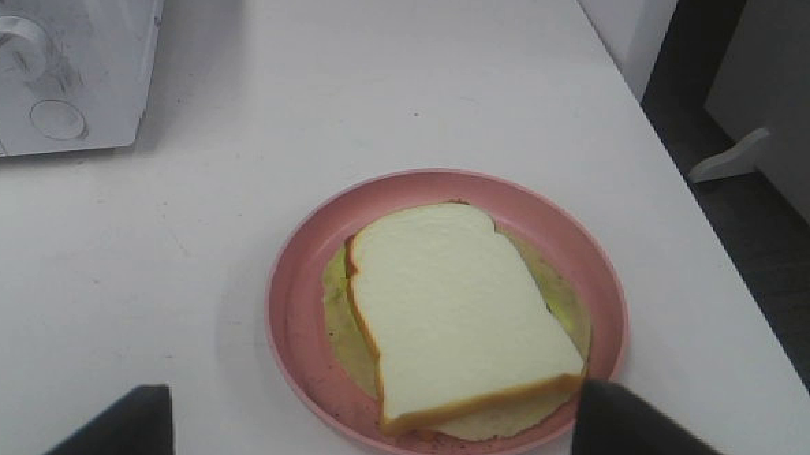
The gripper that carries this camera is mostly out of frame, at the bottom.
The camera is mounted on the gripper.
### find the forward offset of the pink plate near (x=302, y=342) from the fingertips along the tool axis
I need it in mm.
262 mm

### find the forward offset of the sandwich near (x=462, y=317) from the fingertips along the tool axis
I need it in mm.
231 mm

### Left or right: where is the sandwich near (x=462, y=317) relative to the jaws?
Right

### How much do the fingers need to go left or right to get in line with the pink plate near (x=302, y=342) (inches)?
Left 1.4 in

